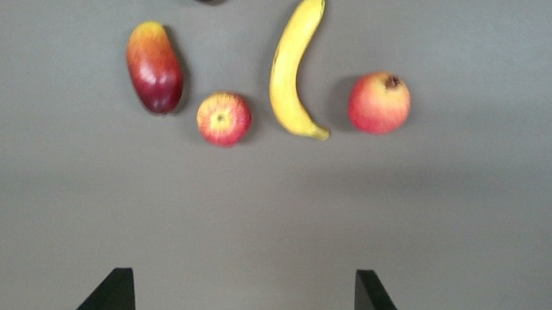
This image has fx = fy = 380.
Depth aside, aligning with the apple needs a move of 5 centimeters to the left and 7 centimeters up.
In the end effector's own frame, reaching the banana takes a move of 4 centimeters to the right, 13 centimeters up and 34 centimeters forward.
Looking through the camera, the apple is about 48 centimeters away.
